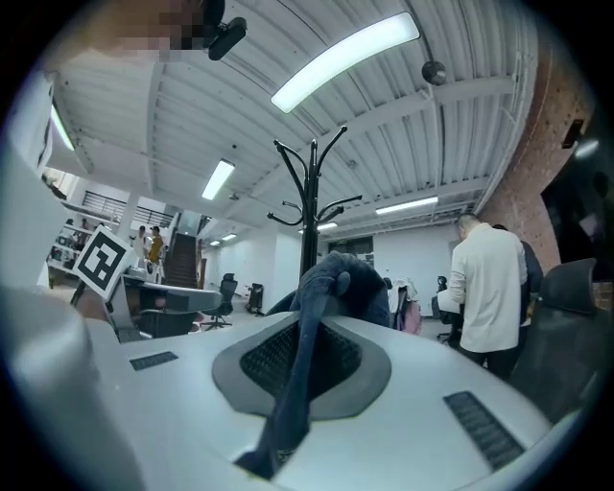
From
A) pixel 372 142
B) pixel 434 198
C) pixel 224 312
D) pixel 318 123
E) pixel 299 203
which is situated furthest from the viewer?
pixel 299 203

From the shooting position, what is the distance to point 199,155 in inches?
71.78

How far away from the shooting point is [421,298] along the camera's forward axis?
3.246 metres

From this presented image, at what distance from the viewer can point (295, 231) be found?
180.42 inches

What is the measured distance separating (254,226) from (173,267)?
15.093ft

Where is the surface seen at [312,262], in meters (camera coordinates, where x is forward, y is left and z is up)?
(0.449, -0.016, -0.059)

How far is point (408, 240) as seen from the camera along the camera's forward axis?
3.671 meters

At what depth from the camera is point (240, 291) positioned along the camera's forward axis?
188.40 inches

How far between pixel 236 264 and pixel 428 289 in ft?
20.959

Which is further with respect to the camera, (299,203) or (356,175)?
(299,203)

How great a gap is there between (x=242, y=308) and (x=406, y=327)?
13.814ft

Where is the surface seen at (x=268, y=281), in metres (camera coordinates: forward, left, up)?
(3.919, 1.095, -1.072)

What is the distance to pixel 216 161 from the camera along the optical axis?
199.4 cm

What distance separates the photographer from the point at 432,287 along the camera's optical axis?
307.3 cm

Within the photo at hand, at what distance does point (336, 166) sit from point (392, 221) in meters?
2.280

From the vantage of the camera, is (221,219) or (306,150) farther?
(221,219)

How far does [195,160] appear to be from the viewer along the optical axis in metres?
1.908

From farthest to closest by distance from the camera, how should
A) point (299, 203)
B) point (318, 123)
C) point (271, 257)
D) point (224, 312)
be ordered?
1. point (271, 257)
2. point (299, 203)
3. point (224, 312)
4. point (318, 123)

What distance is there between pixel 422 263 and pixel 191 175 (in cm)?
587.5

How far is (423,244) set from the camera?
3.369 meters

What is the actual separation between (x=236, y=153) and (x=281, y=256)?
2.833m

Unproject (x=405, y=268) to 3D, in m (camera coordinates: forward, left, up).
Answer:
(3.630, -2.798, -0.703)
